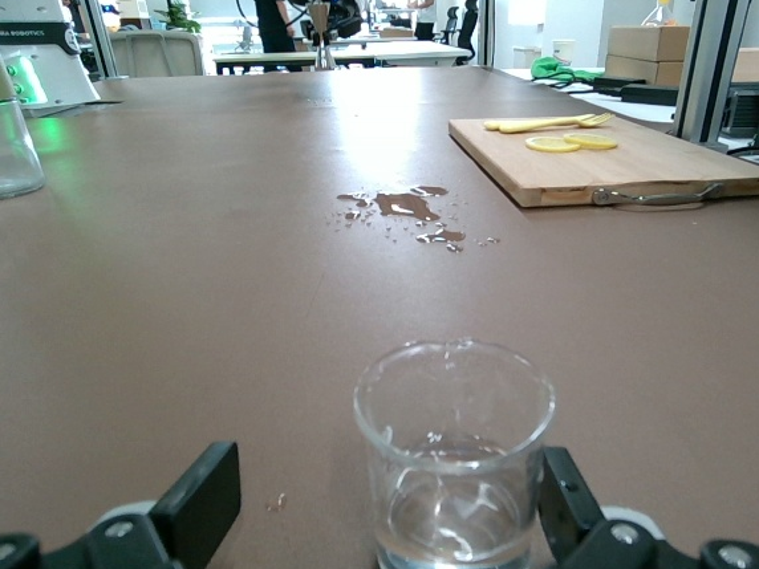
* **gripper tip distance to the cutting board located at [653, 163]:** 16.5 inches
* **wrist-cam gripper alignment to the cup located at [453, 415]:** Right: 0.8 inches; up: 0.0 inches
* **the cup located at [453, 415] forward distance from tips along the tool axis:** 1.2 inches
